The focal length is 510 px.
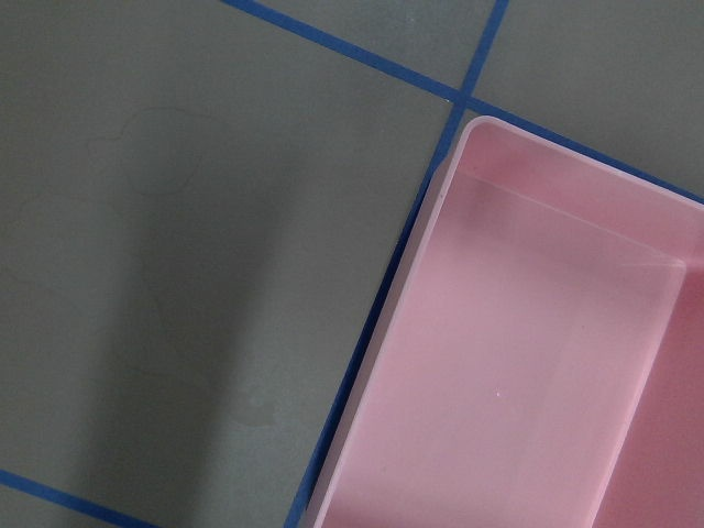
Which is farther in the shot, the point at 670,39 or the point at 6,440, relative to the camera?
the point at 670,39

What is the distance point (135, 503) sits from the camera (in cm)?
38.2

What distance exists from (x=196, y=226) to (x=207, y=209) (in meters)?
0.01

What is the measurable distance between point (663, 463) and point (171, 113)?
0.45m

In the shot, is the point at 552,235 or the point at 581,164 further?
the point at 552,235

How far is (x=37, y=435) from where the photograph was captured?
1.234 feet

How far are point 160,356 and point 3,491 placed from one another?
0.15 meters

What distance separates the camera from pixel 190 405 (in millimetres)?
384

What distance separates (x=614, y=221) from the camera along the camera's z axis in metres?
0.38

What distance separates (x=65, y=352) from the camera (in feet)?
1.24

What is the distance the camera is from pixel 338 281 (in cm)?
39.1

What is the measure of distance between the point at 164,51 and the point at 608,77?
0.35 meters

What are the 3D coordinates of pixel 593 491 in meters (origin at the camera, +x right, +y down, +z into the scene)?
(0.192, 0.183, 0.407)

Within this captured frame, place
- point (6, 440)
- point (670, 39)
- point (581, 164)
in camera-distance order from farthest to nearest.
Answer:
point (670, 39) > point (6, 440) > point (581, 164)

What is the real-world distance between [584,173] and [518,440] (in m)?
0.21

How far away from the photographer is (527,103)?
1.313 ft

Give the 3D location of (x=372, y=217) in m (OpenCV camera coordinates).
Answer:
(0.015, -0.035, 0.392)

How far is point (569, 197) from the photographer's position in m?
0.37

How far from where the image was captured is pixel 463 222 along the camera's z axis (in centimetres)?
39.5

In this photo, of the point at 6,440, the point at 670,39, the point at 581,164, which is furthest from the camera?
the point at 670,39

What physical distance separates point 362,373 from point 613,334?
20.7 cm

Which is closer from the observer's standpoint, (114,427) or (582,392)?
(114,427)

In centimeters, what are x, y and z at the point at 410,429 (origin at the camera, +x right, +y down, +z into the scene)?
(4.5, 13.0, 39.4)
